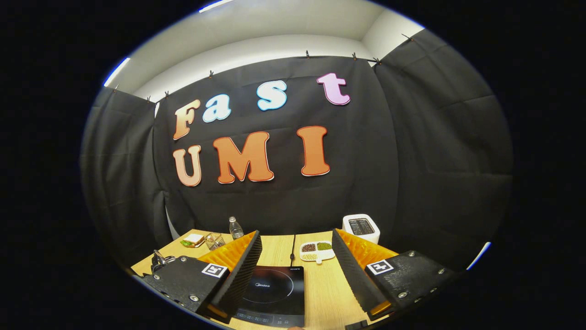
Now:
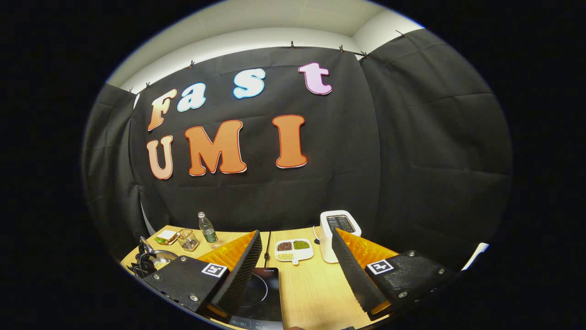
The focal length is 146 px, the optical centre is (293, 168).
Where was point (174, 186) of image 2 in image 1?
[202, 193]
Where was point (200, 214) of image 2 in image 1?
[231, 219]
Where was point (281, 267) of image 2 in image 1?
[306, 266]
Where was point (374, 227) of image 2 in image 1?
[392, 229]
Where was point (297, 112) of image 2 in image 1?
[320, 123]
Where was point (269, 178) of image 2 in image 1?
[295, 185]
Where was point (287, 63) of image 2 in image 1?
[306, 74]
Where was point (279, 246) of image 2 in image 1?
[304, 247]
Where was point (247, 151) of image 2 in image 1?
[274, 160]
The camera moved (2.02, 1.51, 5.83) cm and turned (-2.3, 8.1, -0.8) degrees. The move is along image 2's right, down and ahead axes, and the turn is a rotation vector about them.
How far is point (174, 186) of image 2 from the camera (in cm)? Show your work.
In image 1: (202, 193)
Lens distortion: too large to triangulate
Depth by eye ≈ 65.4 cm
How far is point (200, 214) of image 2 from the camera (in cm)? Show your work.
In image 1: (231, 219)
Lens distortion: too large to triangulate
Depth by eye ≈ 47.8 cm
